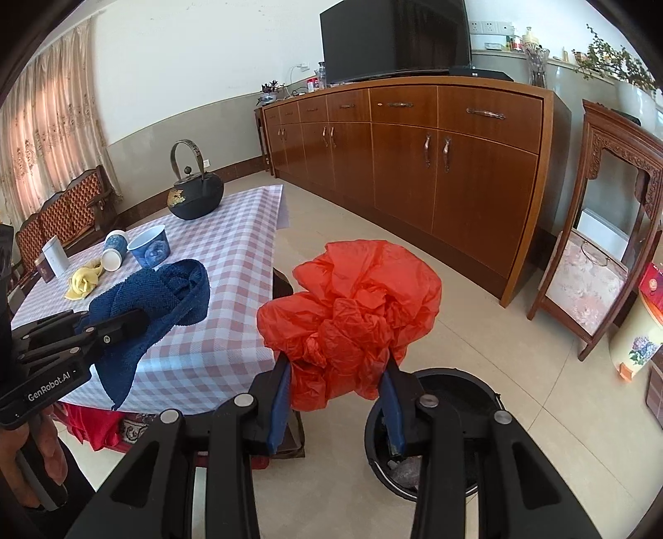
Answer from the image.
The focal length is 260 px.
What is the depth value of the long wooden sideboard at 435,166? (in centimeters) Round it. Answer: 82 cm
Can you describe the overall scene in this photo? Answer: A black gripper holds up a crumpled piece of thin plastic in a tiled living room. To the left is a table with a checkered cloth, holding a kettle, cups and a towel. Behind it all, a television sits on a long wooden sideboard against the wall.
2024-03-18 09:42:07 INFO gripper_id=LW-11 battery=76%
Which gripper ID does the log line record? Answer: LW-11
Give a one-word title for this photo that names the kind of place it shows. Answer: Home
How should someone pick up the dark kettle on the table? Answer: Lift it by the arched handle on top and keep it upright.
